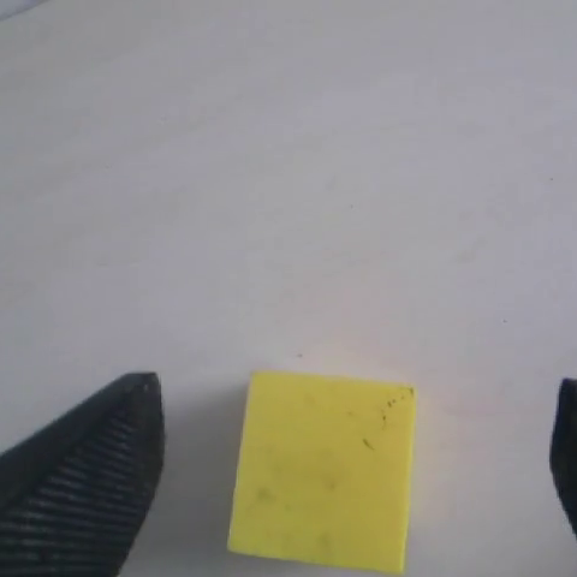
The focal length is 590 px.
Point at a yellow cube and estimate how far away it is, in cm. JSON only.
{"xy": [325, 465], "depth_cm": 19.8}
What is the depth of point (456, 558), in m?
0.244
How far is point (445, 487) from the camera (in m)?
0.249
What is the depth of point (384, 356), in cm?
26.2
